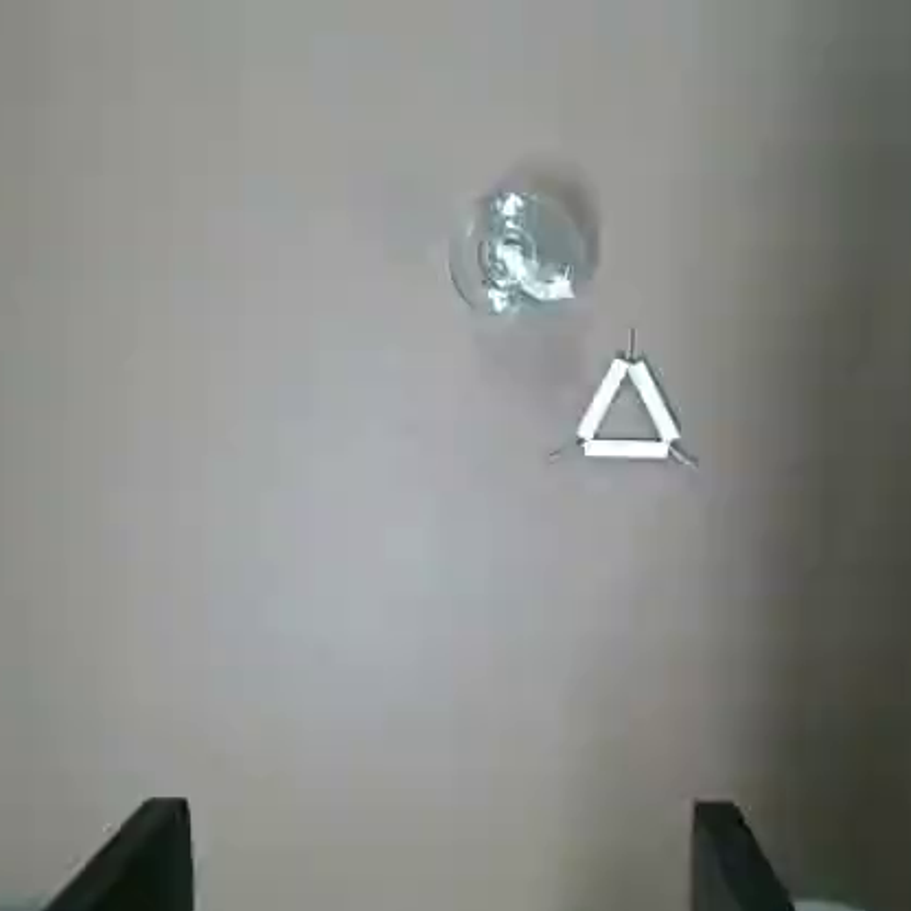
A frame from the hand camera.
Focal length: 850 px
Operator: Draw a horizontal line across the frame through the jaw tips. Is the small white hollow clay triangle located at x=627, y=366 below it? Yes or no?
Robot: No.
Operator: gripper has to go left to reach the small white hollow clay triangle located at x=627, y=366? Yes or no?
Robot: No.
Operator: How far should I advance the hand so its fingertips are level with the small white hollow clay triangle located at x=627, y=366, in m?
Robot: That'd be 0.420m.
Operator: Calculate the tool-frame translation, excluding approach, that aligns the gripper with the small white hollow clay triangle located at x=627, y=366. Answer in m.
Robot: The gripper should go 0.090m to the right and 0.111m up.
